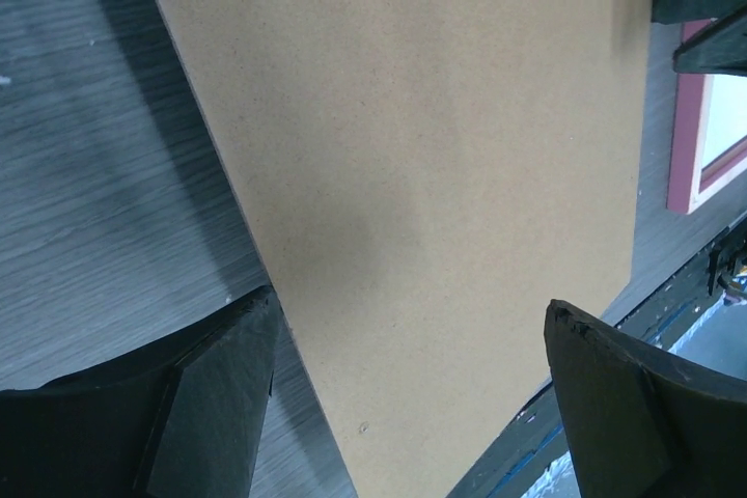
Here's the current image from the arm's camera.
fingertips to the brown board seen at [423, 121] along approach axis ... 102 mm
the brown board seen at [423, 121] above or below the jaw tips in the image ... above
